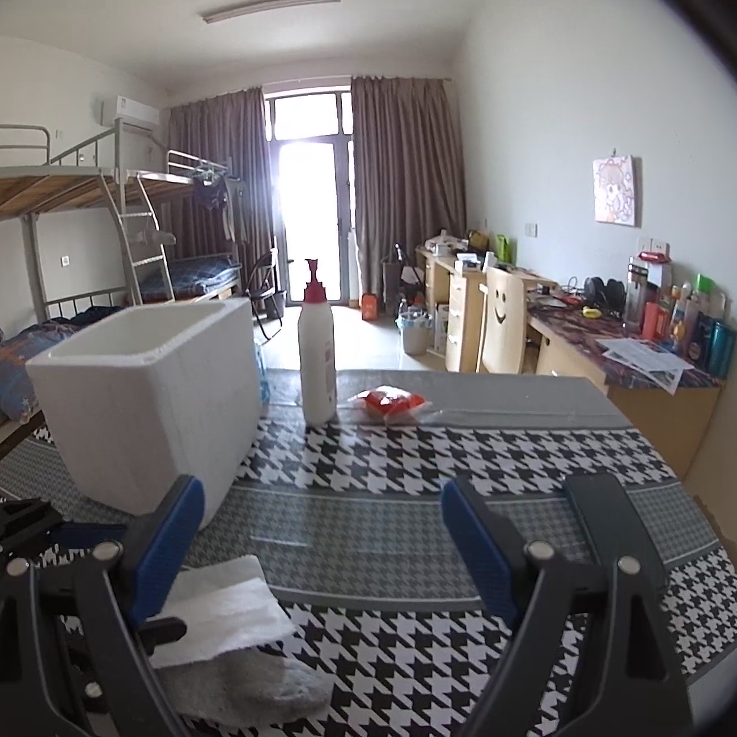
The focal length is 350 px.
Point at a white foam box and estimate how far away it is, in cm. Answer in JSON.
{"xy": [152, 397], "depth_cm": 21.0}
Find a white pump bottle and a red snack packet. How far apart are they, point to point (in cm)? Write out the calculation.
White pump bottle: pixel (316, 363), depth ≈ 39.1 cm
Red snack packet: pixel (386, 404), depth ≈ 41.9 cm
Gap across the image ≈ 9.7 cm
Depth gap = 41.9 - 39.1 = 2.8 cm
Straight-line distance = √(gap across the image² + depth gap²) = √(9.7² + 2.8²) = 10.1 cm
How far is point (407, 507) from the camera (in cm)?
29.4
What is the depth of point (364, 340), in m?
2.94
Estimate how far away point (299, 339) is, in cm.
38.7
